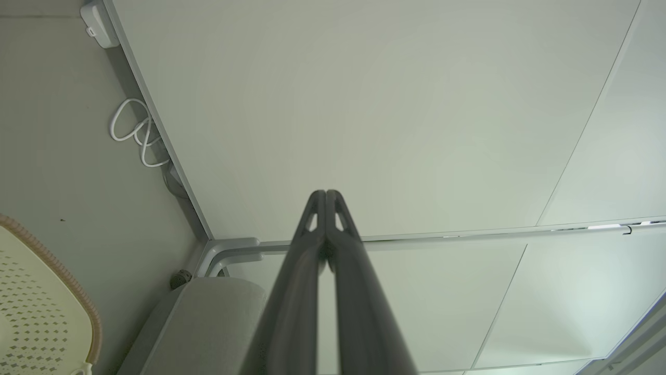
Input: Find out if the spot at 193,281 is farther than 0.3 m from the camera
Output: yes
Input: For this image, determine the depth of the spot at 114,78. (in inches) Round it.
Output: 25
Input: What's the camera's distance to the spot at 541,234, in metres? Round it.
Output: 0.89
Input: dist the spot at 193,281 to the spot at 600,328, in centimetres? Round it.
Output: 196
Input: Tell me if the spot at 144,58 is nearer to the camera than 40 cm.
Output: no
